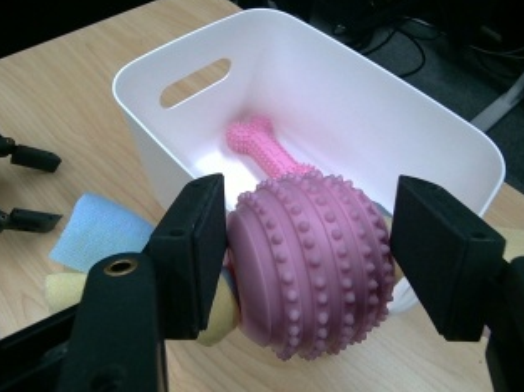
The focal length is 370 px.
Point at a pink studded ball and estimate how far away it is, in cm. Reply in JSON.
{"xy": [312, 262], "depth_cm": 9.2}
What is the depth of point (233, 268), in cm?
10.6
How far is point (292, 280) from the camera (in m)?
0.091
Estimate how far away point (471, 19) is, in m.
1.402
